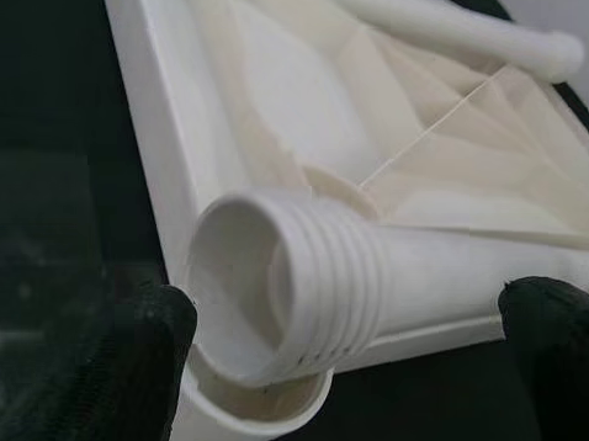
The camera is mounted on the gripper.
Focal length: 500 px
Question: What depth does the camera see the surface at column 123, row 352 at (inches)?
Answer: about 2.8 in

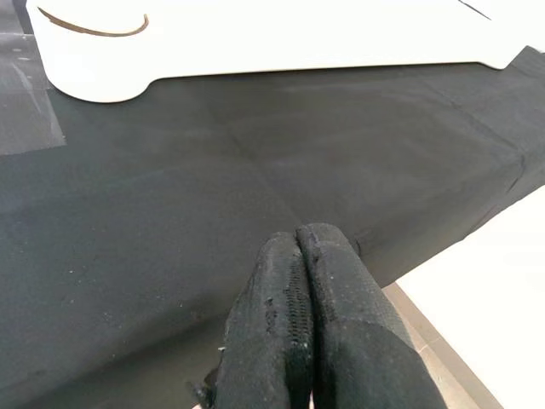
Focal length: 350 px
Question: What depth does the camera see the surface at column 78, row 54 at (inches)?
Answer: about 7.8 in

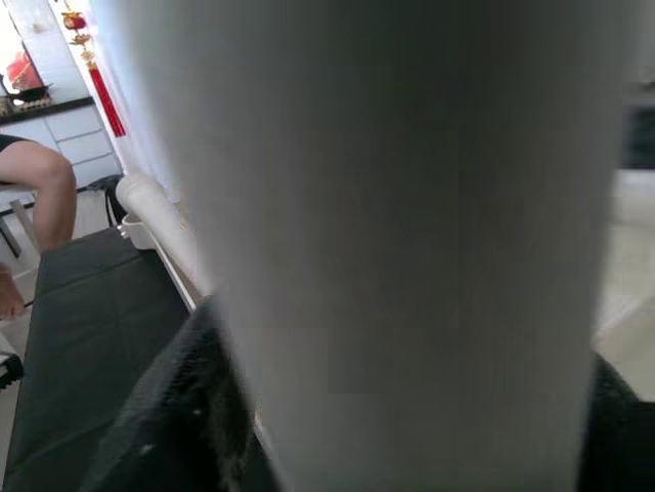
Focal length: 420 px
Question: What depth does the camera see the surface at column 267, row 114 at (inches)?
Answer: about 1.7 in

